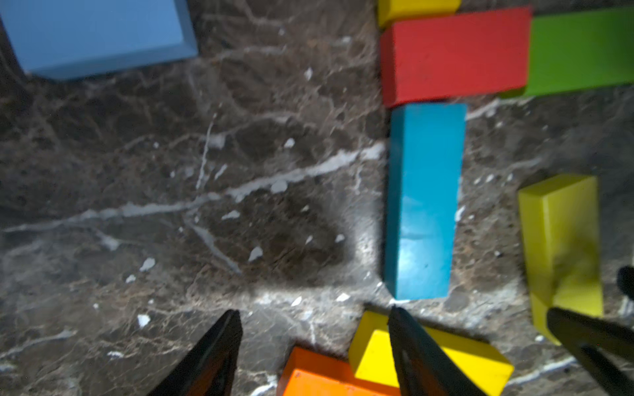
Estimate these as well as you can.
What is the separation between the fingertips and the green block seen at x=569, y=55?
approx. 154mm
How far apart are the jaw tips and the red block seen at x=459, y=55?
approx. 120mm
Along the gripper's pointing direction, would the blue block seen at x=428, y=125 lie beyond a 77mm advance?
no
